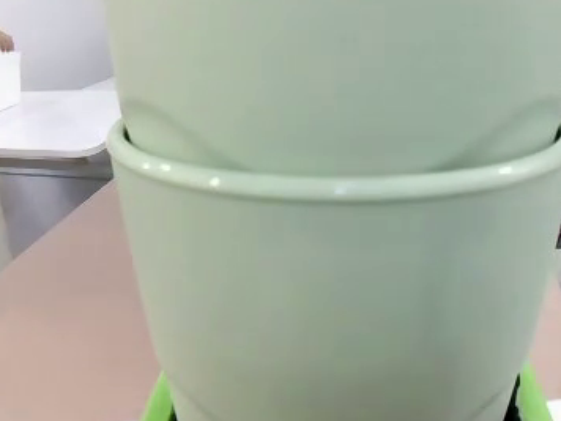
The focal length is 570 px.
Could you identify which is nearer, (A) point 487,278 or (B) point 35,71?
(A) point 487,278

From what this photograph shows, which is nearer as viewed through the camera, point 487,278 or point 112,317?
point 487,278

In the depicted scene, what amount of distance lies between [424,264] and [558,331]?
48.4 centimetres

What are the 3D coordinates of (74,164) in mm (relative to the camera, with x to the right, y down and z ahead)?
(-441, -96, 1173)

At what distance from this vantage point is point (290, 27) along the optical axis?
0.197 feet

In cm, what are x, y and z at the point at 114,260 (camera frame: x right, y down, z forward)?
(-18.5, 5.7, 62.1)

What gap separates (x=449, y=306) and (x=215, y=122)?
0.128ft

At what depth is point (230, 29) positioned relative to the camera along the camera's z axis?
6.2 centimetres

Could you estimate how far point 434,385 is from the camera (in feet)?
0.26

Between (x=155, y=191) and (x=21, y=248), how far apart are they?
225.5 cm

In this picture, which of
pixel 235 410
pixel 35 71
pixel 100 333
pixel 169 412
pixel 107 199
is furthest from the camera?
pixel 35 71

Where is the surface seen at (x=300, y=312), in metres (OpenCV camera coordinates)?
(0.003, 0.013, 0.074)

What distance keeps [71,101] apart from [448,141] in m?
1.56

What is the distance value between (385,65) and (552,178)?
3.2 cm

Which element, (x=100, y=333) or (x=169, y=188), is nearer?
(x=169, y=188)

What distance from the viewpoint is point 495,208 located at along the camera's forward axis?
72 millimetres

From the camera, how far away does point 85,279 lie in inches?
22.69

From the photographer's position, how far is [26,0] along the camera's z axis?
196.1 cm

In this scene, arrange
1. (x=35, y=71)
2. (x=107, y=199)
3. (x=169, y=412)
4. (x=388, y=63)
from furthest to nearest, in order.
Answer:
(x=35, y=71) > (x=107, y=199) > (x=169, y=412) > (x=388, y=63)

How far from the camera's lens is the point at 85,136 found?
114.7cm

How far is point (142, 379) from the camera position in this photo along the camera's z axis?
1.423 ft

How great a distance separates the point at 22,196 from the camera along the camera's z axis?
2.08 meters
